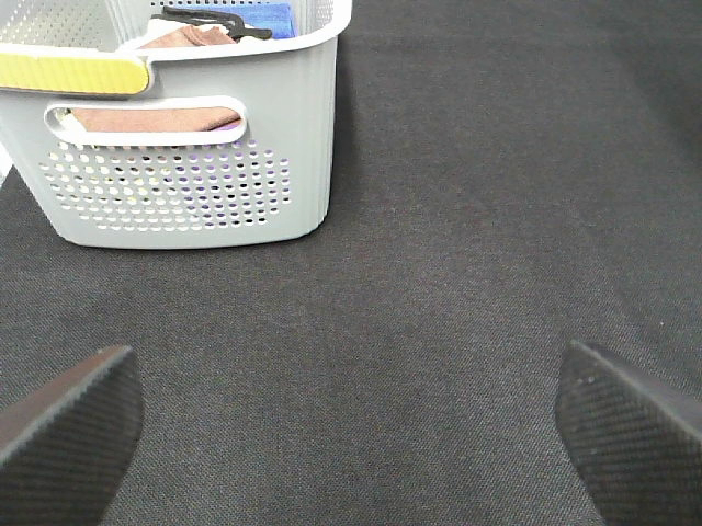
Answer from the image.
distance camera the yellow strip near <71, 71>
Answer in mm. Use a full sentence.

The distance from the camera to the yellow strip near <71, 71> is 290 millimetres.

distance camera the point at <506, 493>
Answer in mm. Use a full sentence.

The distance from the camera to the point at <506, 493> is 328 millimetres.

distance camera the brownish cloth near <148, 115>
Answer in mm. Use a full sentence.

The distance from the camera to the brownish cloth near <148, 115> is 343 millimetres.

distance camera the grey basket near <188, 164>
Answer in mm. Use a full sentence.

The distance from the camera to the grey basket near <188, 164> is 357 millimetres.

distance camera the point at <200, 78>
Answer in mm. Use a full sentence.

The distance from the camera to the point at <200, 78> is 302 millimetres.

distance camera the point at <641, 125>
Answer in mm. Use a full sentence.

The distance from the camera to the point at <641, 125> is 554 millimetres.

